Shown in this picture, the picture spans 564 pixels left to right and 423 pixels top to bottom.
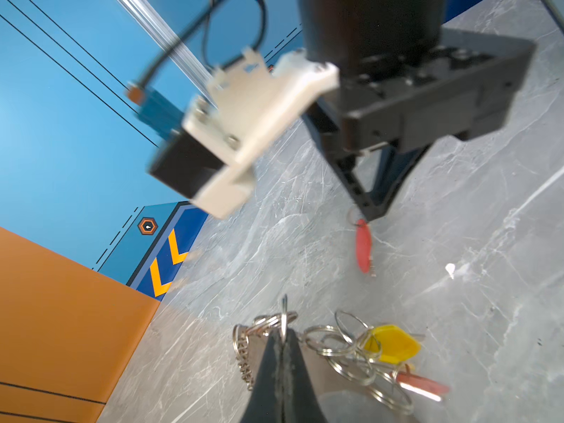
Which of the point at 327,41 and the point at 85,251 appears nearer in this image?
the point at 327,41

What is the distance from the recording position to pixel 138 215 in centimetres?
60.2

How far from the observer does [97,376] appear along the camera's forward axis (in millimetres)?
501

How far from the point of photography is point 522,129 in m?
0.23

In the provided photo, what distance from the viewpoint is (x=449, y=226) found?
0.23 meters

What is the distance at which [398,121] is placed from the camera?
0.08 meters

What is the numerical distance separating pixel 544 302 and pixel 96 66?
86.2 cm

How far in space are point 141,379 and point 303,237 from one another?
38.6 centimetres

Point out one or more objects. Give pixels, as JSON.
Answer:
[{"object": "short chain", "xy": [244, 361]}, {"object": "red-tagged key", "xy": [422, 384]}, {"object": "yellow-tagged key", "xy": [390, 343]}, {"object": "silver keyring", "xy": [284, 311]}]

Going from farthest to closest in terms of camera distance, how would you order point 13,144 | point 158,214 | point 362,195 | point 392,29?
point 158,214 → point 13,144 → point 362,195 → point 392,29

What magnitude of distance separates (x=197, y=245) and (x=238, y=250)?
20.0 cm

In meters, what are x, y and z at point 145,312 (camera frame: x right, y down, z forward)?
(-0.332, 0.228, 0.581)

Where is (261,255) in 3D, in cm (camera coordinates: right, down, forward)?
(-3.6, 7.0, 40.5)

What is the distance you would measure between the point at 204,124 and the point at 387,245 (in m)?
0.23

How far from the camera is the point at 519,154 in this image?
0.22 meters

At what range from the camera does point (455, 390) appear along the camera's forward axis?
0.17 m

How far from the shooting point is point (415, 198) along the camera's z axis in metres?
0.27

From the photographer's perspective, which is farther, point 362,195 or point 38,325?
point 38,325
